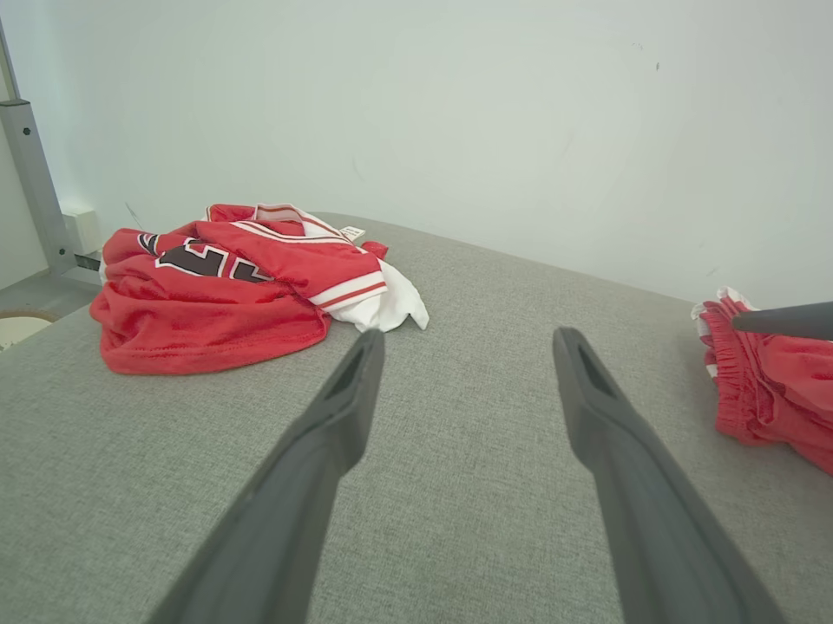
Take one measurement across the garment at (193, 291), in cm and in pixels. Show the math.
Actual size ≈ 19.4 cm
Endpoints: (91, 313), (375, 254)
Size in the image = √((375 − 91)² + (313 − 254)²) = 290 px
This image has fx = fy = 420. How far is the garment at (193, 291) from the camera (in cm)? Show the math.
Depth = focal length × actual size ÷ size in the image = 420 × 19.4 ÷ 290 = 28.1 cm
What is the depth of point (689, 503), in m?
0.062
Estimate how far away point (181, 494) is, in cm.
20.4
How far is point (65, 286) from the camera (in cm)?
77.2
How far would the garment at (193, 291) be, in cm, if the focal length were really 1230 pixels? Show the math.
Depth = focal length × actual size ÷ size in the image = 1230 × 19.4 ÷ 290 = 82.3 cm
